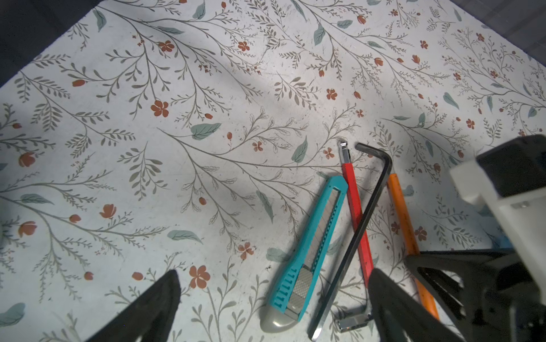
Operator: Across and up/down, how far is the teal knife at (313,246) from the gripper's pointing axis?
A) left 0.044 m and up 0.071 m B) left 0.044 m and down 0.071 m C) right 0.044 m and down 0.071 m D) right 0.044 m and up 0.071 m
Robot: C)
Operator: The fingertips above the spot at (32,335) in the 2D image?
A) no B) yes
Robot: B)
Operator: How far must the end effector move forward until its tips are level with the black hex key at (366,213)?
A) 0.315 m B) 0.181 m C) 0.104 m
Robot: C)
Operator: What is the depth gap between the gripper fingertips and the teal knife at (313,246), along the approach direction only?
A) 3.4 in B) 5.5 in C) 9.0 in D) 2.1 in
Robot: A)
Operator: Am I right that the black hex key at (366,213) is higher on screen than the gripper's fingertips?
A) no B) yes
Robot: B)
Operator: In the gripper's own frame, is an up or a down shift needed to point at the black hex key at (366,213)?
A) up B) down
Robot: B)
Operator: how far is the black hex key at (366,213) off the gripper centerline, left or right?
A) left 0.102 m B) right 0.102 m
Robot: B)
